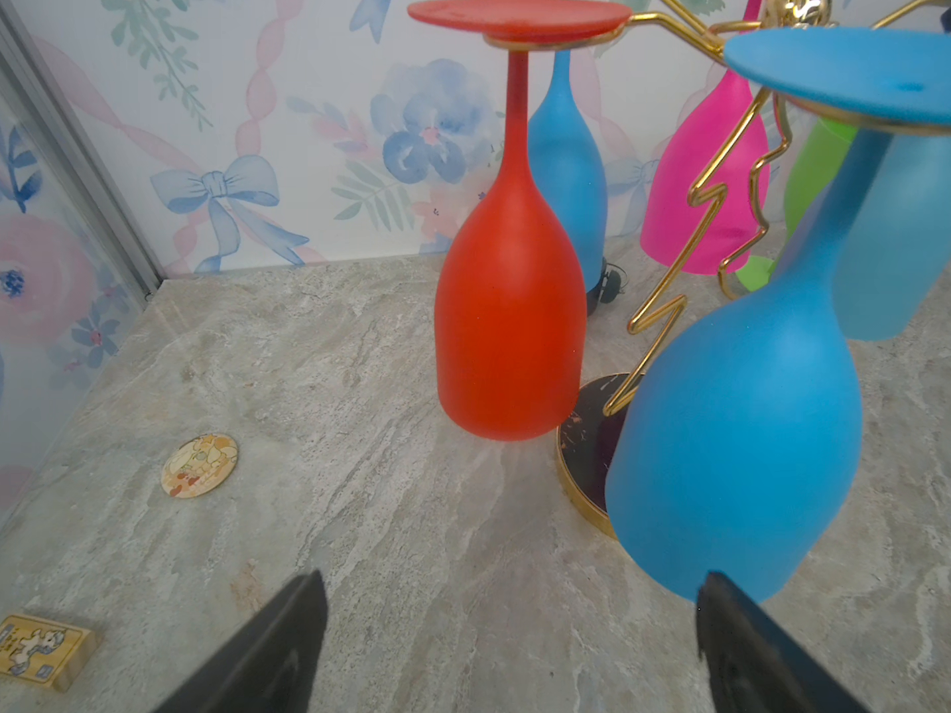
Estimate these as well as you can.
### how far in front of the tool tip is the small printed box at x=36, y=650, along the approach
[millimetres]
109

### camera image wise should i go up or down to be aiming at the small printed box
down

### Estimate the left/right move needed to align the gripper with the round coaster at x=199, y=467. [millimetres]
left: 257

### How far must the jaws travel forward to reach the level of the round coaster at x=199, y=467? [millimetres]
233

### How much lateral travel brings the tool tip in line with the small printed box? [millimetres]
left: 292

